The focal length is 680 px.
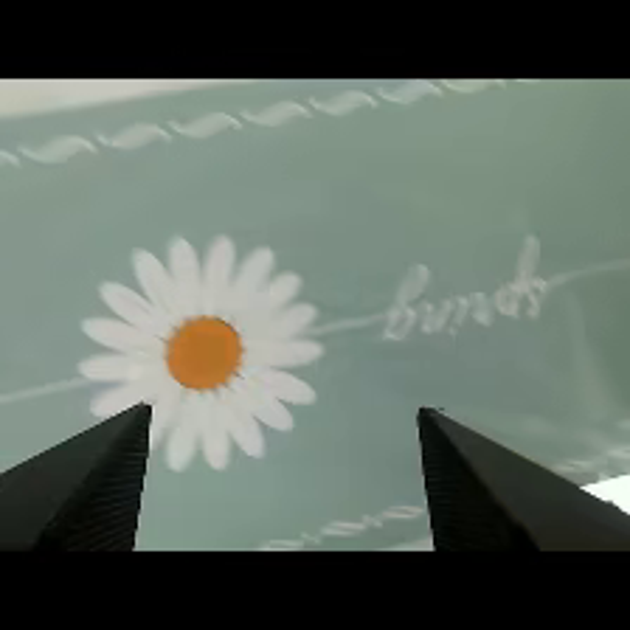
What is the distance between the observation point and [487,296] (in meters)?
0.373

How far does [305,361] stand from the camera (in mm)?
355

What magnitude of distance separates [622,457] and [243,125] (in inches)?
11.54

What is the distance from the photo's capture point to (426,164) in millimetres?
356

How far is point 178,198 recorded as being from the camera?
1.090ft

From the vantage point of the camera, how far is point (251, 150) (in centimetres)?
33.7

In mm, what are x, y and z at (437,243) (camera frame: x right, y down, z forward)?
(77, -45, 363)

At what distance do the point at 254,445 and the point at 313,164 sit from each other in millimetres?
148

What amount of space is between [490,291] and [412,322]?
0.049 meters

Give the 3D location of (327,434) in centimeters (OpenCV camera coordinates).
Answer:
(1.8, 5.8, 36.2)

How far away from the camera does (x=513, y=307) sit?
37.7cm

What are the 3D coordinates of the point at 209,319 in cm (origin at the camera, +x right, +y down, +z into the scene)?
(-4.2, -0.3, 34.1)

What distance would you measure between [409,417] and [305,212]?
12.5cm

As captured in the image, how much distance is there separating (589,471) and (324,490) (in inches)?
6.39

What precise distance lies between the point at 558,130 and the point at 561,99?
0.054 ft

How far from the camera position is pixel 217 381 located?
345mm

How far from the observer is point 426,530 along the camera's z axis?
380 mm

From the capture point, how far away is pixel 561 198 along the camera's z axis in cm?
37.5
